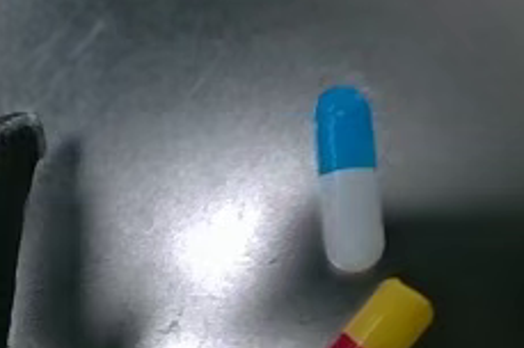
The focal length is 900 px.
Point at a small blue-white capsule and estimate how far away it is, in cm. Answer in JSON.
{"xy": [351, 218], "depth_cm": 10.7}
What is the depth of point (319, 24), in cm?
11.6
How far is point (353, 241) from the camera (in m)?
0.11
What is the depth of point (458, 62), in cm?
11.4
